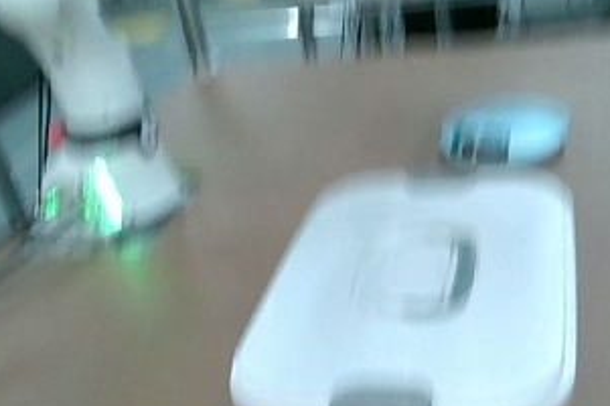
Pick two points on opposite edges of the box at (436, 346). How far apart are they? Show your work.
Real span ≈ 23.4 cm
Opposite edges: (245, 331), (574, 357)
Span in the image = √((574 − 245)² + (357 − 331)²) = 330 px
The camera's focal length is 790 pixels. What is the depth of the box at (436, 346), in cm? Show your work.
Distance = focal length × real span ÷ span in the image = 790 × 23.4 ÷ 330 = 56.0 cm
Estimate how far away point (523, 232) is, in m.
0.650
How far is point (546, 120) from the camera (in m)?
1.154
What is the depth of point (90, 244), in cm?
108.8
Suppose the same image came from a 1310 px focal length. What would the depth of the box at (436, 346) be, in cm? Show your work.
Distance = focal length × real span ÷ span in the image = 1310 × 23.4 ÷ 330 = 92.9 cm
